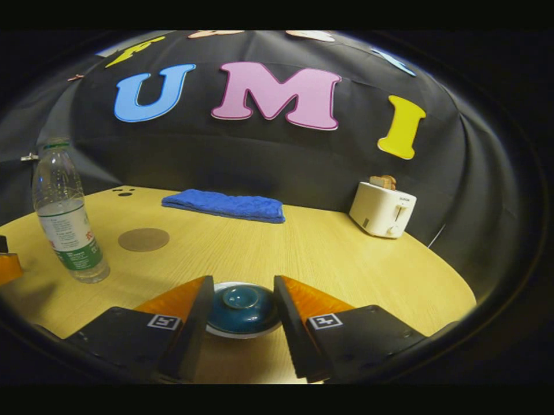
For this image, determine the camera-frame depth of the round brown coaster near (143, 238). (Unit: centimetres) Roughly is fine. ~29 cm
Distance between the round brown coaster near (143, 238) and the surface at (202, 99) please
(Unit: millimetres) ~525 mm
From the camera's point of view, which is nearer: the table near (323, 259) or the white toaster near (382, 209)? the table
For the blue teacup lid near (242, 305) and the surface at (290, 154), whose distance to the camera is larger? the surface at (290, 154)
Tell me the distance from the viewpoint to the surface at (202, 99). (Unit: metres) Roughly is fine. ~0.49 m
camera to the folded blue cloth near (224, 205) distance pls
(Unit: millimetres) ~530 mm
